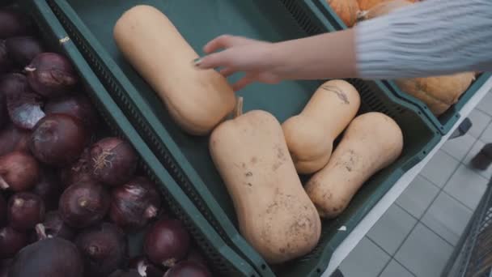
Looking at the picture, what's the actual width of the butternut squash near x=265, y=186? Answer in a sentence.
Side to side, the width of the butternut squash near x=265, y=186 is about 112 mm.
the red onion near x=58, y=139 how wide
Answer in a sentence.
The true width of the red onion near x=58, y=139 is 83 mm.
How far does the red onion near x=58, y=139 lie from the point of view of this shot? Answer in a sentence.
The estimated depth of the red onion near x=58, y=139 from the camera is 595 mm.
